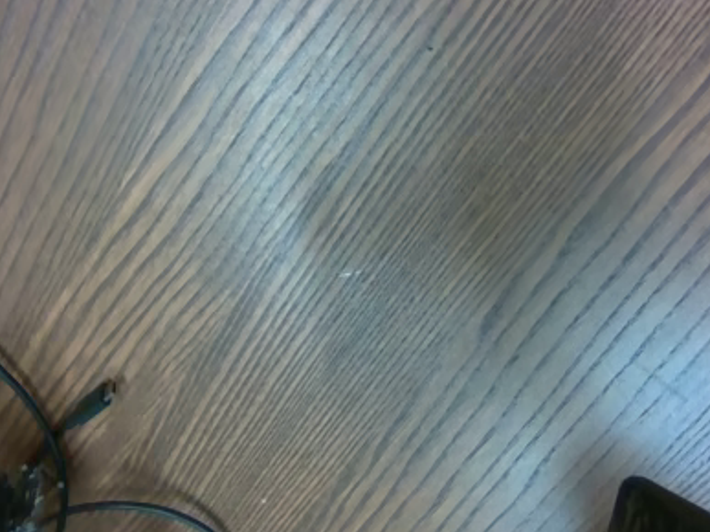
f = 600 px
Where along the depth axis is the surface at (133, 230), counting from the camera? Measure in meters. 0.271 meters
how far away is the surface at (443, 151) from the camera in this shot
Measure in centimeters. 25.2 centimeters
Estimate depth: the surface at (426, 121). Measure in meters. 0.250 meters
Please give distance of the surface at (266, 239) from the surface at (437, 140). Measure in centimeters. 8.5 centimeters
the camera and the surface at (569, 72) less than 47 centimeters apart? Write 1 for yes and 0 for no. 1
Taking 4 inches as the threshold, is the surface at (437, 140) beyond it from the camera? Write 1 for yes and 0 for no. 1
